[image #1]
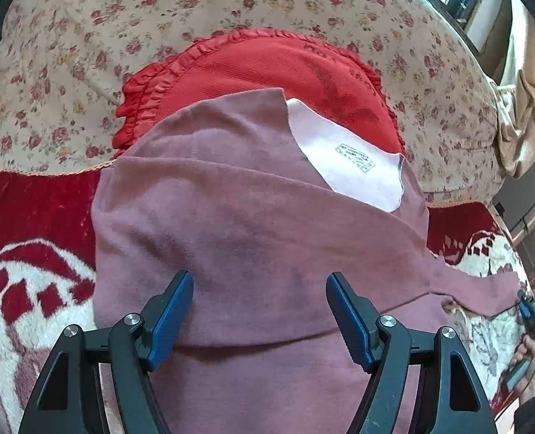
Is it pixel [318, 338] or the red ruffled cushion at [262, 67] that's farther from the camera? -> red ruffled cushion at [262, 67]
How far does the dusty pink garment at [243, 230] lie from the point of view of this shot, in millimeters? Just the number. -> 156
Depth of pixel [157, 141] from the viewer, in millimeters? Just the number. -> 164
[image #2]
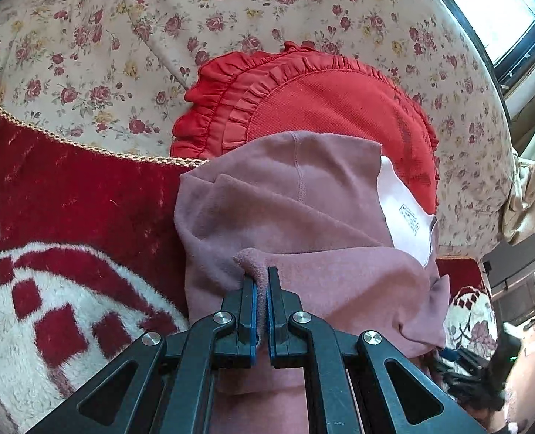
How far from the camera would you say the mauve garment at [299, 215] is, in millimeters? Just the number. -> 153
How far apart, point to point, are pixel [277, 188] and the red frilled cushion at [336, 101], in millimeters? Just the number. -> 115
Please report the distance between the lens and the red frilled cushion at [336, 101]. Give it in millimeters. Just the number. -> 192
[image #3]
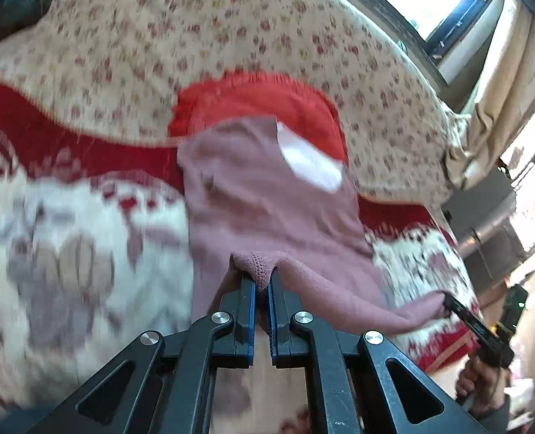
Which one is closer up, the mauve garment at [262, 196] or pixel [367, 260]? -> mauve garment at [262, 196]
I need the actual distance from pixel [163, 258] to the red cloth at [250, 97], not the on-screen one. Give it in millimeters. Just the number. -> 319
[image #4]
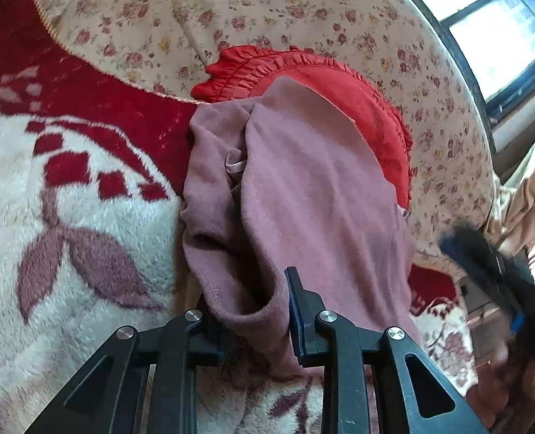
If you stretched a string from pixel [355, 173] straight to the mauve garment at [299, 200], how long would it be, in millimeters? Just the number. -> 96
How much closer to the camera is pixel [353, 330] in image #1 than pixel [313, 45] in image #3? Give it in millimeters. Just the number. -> 363
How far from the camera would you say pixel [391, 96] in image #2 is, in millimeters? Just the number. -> 217
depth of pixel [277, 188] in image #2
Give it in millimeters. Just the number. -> 157
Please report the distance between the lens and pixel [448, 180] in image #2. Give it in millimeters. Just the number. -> 420
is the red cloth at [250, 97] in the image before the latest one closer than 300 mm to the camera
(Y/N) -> N.
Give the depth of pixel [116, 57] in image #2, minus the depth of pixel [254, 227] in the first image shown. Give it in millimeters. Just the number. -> 35
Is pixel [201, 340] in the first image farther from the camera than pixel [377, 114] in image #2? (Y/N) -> N.
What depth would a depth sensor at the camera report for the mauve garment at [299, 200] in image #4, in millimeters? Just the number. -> 186
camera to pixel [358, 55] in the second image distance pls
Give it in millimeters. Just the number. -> 260
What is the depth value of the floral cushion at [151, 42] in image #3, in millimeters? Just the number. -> 344
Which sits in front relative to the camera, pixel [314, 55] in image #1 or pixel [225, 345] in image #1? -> pixel [225, 345] in image #1
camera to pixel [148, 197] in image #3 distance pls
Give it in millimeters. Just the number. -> 266
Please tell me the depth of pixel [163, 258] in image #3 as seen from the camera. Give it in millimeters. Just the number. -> 230
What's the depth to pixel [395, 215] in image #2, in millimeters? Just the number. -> 209
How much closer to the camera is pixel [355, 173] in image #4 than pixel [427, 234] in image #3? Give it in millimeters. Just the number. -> 404
